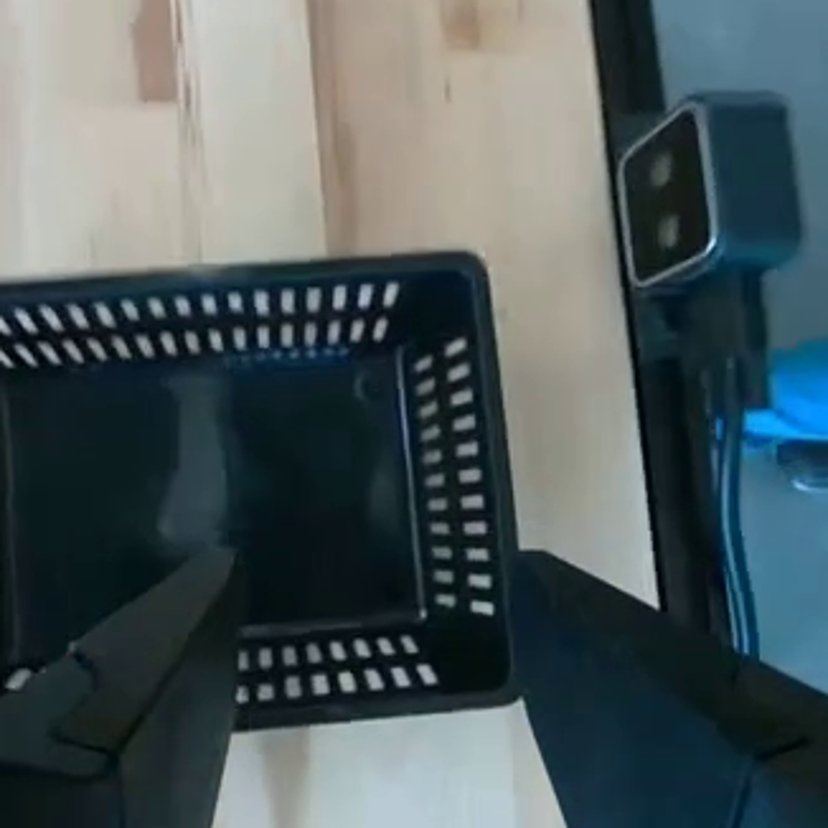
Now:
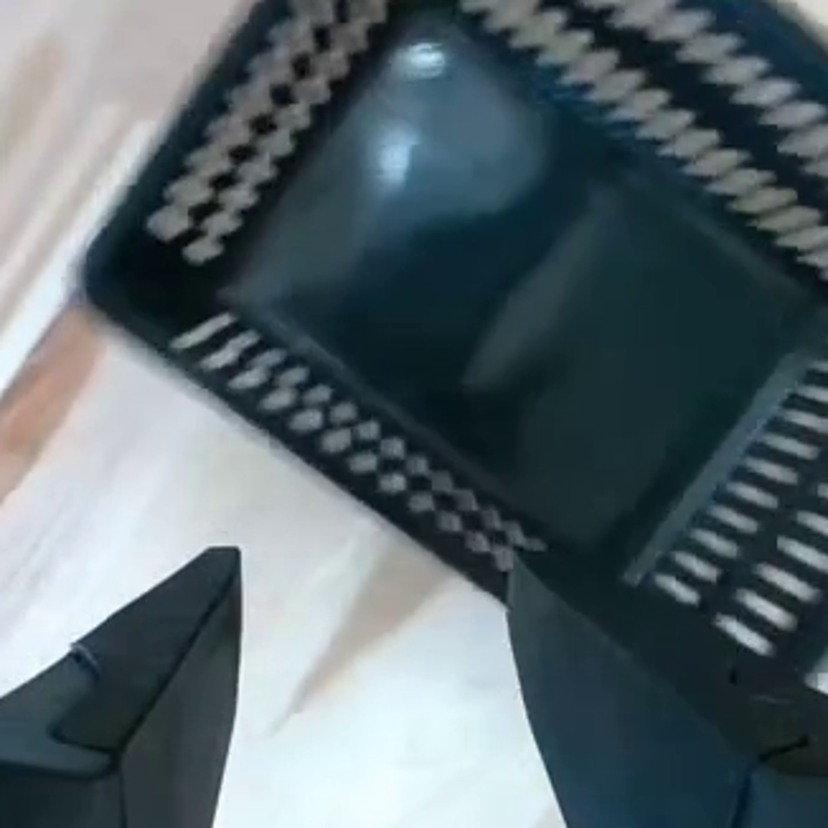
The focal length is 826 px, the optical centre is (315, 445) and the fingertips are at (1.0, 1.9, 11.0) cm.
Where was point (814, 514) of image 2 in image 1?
[466, 523]
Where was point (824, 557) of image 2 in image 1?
[482, 550]
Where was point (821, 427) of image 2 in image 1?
[436, 436]
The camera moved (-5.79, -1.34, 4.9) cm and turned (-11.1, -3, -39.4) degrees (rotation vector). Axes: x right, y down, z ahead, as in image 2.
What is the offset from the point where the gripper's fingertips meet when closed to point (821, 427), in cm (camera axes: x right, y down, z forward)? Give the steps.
Match in image 1: (436, 436)
Lens distortion: small
Without the rotation = (436, 436) rotated by (11.1, 3, 39.4) degrees = (510, 381)
Disparity in x = 510 - 821 = -311 px
Pixels from centre = 510 - 315 = 195 px
Depth = (focal length * move right - pixels from centre * move ahead) / disparity = (826 * (-5.79) - 195 * 4.9) / (-311) = (-4782.54 - 955.5) / (-311) = -5738.04 / (-311) = 18.5 cm
Right of the camera: about 11.5 cm
Down from the camera: about -0.4 cm
Offset = (right, down, depth) - fingertips = (11.5, -0.4, 18.5) - (1.0, 1.9, 11.0) = (10.5, -2.3, 7.5) cm
Would closing now pinch that exact spot? no
